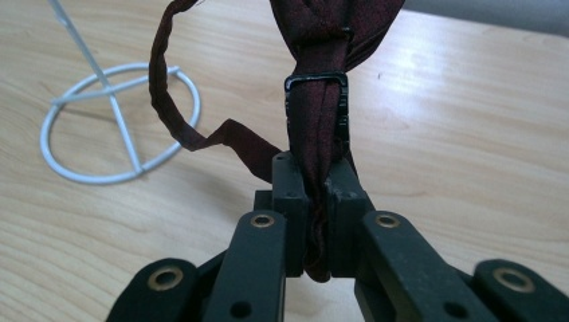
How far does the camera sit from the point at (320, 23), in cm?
9.0 cm
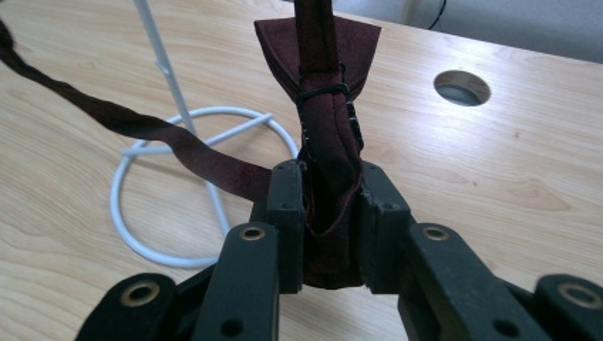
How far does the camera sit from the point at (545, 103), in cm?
26.2 cm
